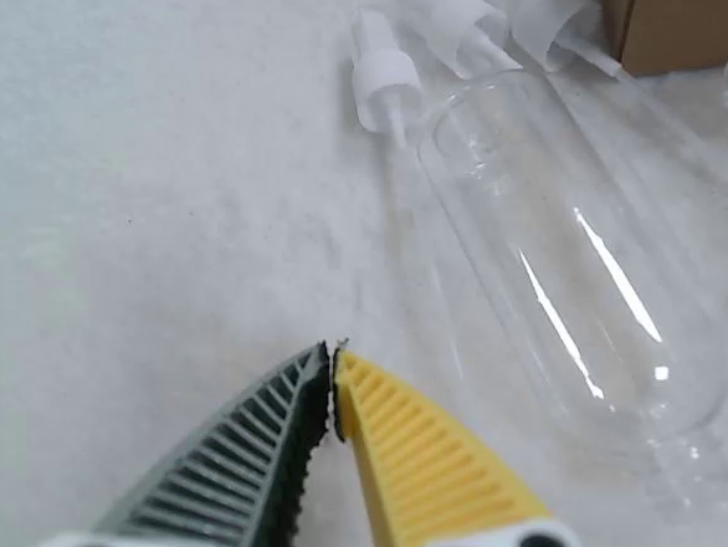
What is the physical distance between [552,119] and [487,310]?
6.7 centimetres

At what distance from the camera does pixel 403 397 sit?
4.51 inches

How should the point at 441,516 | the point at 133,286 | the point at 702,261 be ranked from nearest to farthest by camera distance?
the point at 441,516 < the point at 702,261 < the point at 133,286

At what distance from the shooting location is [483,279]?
6.67 inches

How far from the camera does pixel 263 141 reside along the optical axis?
0.217m

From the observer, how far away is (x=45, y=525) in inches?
7.38

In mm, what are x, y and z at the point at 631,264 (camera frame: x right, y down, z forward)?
(74, -3, 156)

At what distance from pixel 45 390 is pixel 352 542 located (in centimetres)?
13.0

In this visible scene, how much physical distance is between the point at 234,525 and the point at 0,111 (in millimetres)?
280

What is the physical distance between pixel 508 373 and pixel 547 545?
0.274 feet

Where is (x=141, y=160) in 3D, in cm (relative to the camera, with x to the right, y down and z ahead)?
(-9.3, -4.7, 23.4)

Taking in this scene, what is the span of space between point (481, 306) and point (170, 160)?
0.141 metres

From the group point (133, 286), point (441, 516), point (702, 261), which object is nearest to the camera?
point (441, 516)

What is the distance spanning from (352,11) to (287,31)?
2.8 cm

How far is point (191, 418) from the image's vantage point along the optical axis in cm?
18.4

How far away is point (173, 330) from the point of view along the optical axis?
0.653 feet

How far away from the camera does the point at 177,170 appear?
22.6cm

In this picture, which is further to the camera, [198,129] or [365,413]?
[198,129]

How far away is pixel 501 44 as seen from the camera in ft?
0.648

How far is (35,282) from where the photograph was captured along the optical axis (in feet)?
0.751

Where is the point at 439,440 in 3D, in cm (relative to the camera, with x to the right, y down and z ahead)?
(1.4, 3.0, 10.1)

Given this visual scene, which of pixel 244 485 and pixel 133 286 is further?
pixel 133 286

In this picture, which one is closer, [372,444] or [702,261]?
[372,444]
